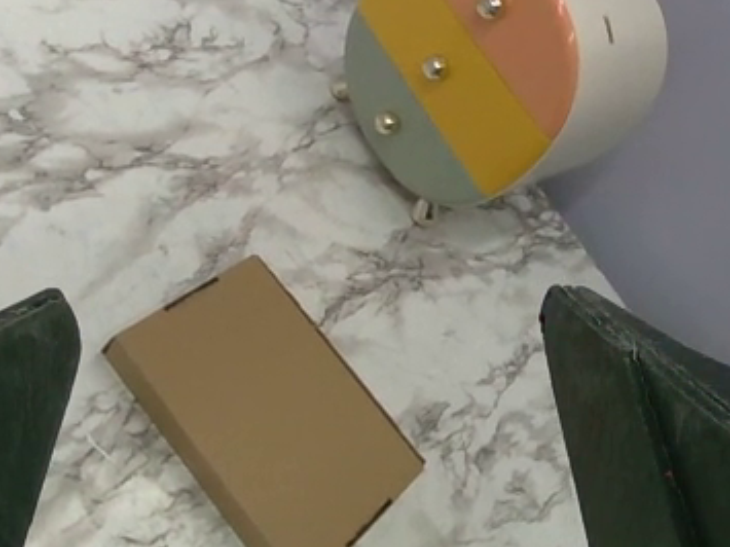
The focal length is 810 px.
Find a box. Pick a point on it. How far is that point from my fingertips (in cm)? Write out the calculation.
Where the fingertips would meet: at (309, 304), depth: about 14.9 cm
Box: at (233, 373), depth: about 54.2 cm
Ahead = object depth - fingertip depth = 54.2 - 14.9 = 39.3 cm
Right of the fingertips: about -7.1 cm
Down from the fingertips: about 9.5 cm
Straight-line distance = sqrt(ahead^2 + right^2 + down^2) = sqrt(39.3^2 + (-7.1)^2 + 9.5^2) = 41.1 cm
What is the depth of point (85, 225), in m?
0.588
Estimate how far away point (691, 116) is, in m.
0.815
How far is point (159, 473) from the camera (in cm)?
51.4
